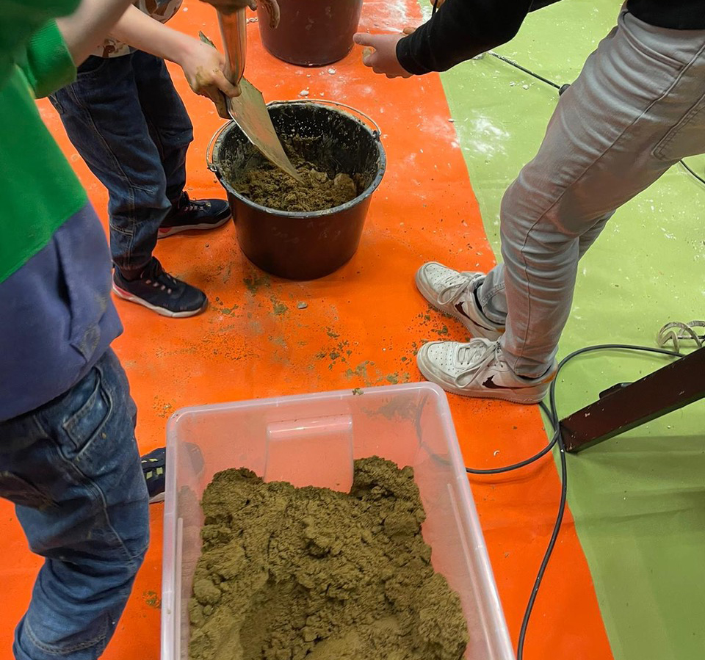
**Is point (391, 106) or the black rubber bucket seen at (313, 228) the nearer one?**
The black rubber bucket seen at (313, 228).

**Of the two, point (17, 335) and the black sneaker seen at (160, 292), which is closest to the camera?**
Point (17, 335).

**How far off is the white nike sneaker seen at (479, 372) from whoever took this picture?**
142cm.

